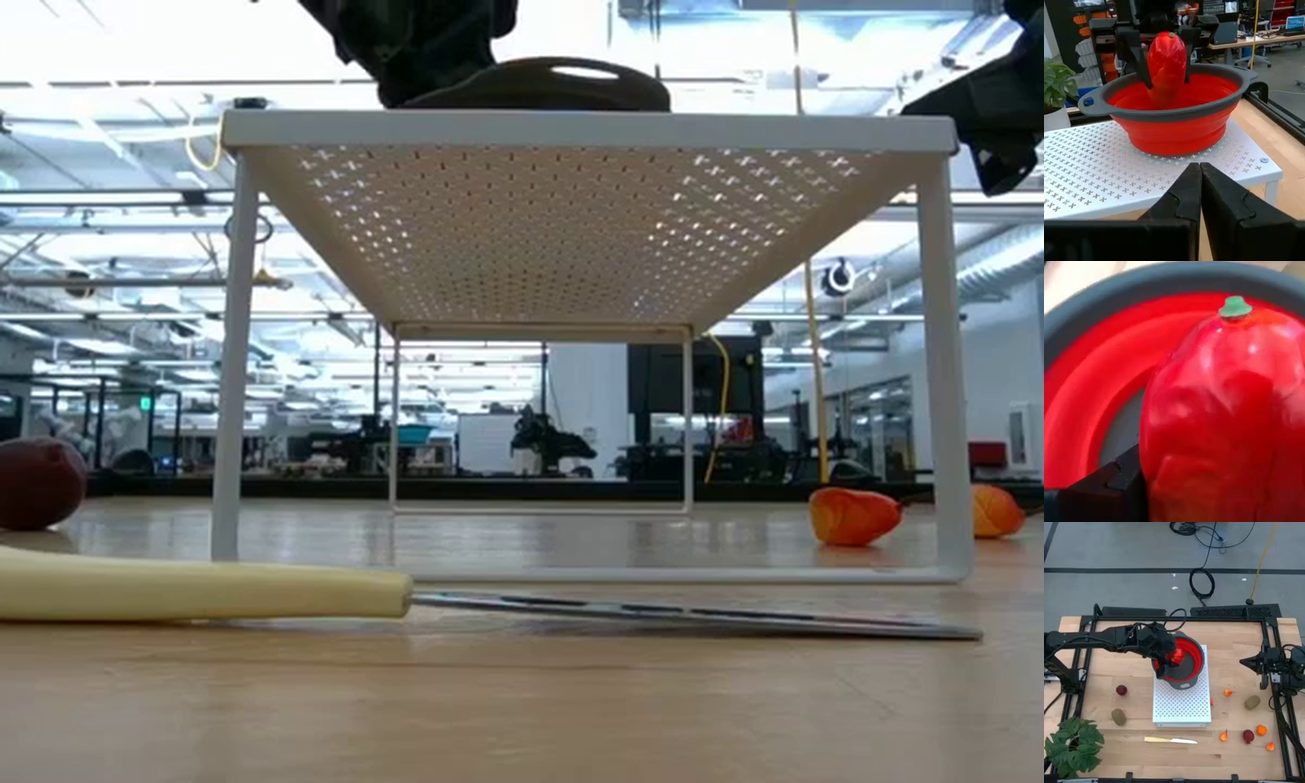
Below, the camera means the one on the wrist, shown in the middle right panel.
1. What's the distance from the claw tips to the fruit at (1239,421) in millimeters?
48 millimetres
